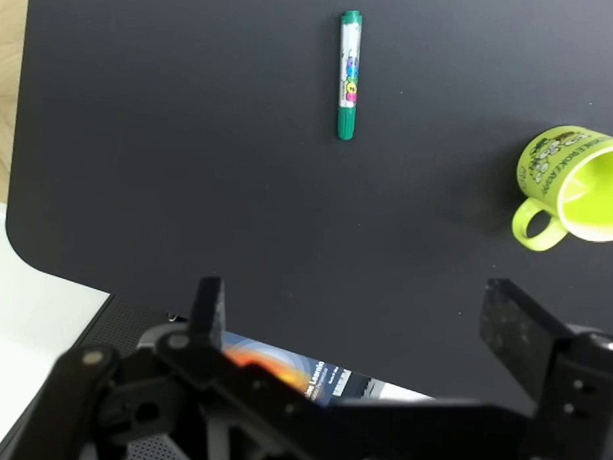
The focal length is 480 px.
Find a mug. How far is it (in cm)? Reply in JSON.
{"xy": [592, 187], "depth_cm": 48.5}
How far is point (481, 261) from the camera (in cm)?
54.9
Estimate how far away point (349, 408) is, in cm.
9.7
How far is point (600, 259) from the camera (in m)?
0.537
